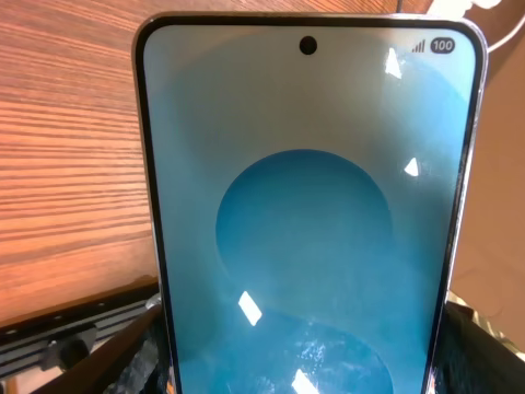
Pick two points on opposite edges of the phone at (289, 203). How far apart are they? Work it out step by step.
Real size ≈ 7.1 cm
Edge pixels: (151, 202), (461, 205)
Size in the image = √((461 - 151)² + (205 - 202)²) = 310 px
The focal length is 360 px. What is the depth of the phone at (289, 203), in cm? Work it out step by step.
Distance = focal length × real size / size in the image = 360 × 7.1 / 310 = 8.2 cm
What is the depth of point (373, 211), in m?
0.082
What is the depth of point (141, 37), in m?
0.072
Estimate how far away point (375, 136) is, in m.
0.077
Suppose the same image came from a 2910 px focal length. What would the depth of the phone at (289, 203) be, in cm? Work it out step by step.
Distance = focal length × real size / size in the image = 2910 × 7.1 / 310 = 66.6 cm
